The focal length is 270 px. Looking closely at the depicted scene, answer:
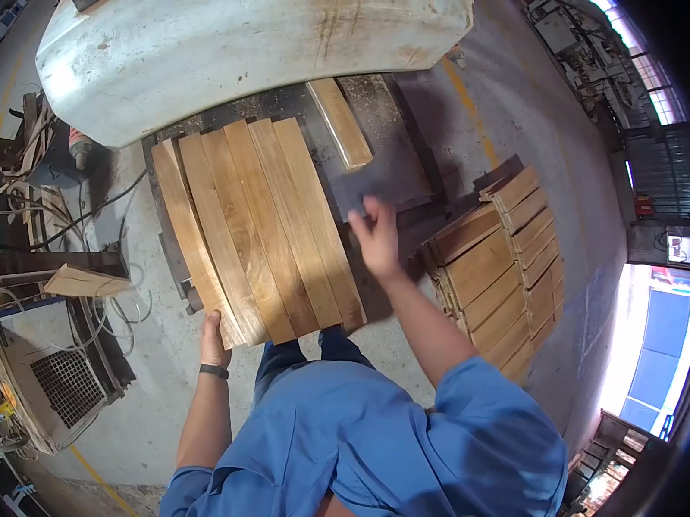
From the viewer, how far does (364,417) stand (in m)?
0.30

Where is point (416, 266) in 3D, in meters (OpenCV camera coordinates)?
(0.401, 0.041, 1.440)

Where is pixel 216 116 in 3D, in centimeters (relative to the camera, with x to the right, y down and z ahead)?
(-29.1, -34.4, 50.9)

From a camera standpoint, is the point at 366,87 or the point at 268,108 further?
the point at 366,87

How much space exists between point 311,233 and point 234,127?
28.3 cm

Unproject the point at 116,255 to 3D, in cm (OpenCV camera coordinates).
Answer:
(-130.3, -4.0, 110.9)

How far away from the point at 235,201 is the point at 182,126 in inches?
10.37

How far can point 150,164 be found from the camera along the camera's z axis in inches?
17.91

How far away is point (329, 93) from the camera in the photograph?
0.53m

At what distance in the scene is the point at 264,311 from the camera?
0.50 metres

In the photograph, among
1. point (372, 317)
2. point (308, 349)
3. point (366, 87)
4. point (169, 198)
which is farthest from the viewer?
point (372, 317)

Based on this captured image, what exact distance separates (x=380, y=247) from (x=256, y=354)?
1209mm

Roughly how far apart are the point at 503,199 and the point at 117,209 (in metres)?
2.18

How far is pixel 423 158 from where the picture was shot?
2.112 feet

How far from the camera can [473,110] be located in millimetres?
1834

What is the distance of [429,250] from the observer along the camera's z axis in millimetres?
1339

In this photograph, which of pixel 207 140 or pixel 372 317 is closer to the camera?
pixel 207 140

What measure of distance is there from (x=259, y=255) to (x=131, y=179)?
4.361 feet

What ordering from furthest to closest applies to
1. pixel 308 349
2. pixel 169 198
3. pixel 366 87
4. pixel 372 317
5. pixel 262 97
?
pixel 372 317 > pixel 308 349 > pixel 366 87 > pixel 262 97 > pixel 169 198

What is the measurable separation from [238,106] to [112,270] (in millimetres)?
1197

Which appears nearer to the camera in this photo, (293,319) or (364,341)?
(293,319)

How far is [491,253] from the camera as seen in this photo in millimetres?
1322

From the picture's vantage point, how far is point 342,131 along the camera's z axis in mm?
534
